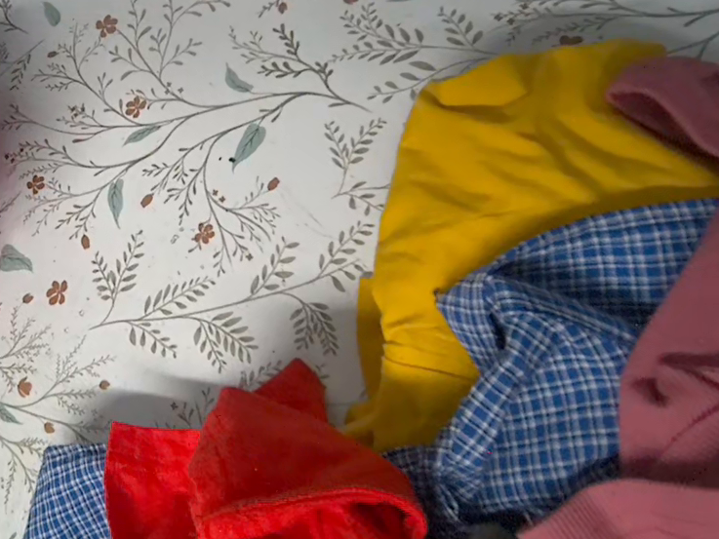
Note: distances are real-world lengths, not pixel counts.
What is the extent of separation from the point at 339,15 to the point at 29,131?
234mm

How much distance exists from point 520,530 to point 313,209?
19.1 cm

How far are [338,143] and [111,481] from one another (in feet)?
0.715

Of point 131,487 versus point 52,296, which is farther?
point 52,296

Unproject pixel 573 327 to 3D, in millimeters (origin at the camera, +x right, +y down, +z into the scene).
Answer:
(67, 17, 265)

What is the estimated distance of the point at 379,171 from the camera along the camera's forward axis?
0.396 meters

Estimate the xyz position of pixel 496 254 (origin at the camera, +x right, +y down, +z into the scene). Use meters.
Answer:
(0.050, -0.007, 0.295)

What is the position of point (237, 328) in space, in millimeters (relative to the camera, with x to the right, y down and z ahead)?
(-70, 33, 385)

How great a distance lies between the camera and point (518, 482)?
0.904 feet

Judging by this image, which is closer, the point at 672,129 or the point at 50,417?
the point at 672,129

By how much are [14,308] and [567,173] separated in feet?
1.080

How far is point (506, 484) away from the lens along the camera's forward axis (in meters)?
0.276

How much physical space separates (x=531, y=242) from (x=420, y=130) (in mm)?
87

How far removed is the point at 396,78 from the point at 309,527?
25.1 cm

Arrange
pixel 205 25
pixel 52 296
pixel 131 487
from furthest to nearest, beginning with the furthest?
pixel 205 25
pixel 52 296
pixel 131 487

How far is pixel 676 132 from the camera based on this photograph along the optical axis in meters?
0.318

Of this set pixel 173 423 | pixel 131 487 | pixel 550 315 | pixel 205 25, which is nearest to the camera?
pixel 550 315

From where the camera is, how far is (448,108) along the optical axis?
1.094 feet

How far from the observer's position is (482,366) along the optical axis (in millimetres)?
287

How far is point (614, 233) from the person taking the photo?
0.283 metres

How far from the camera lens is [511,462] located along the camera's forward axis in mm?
276

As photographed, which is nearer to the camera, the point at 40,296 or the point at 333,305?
the point at 333,305

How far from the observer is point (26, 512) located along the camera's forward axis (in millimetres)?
372
